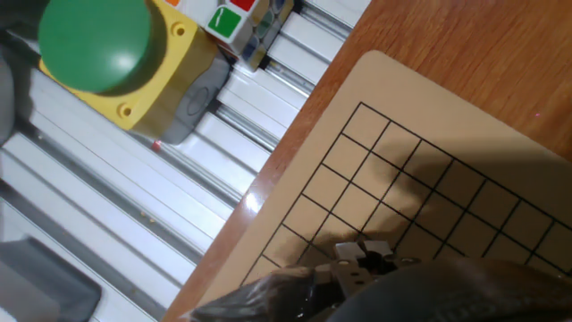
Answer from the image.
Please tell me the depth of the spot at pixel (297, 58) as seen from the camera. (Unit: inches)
10.9in
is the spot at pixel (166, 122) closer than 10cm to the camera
Nope
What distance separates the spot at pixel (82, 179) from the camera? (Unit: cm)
29.0cm
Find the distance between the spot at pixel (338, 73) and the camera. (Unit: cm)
27.0cm
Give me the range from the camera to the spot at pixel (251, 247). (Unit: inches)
10.5in
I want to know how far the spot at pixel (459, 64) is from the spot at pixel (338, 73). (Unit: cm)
7.7cm
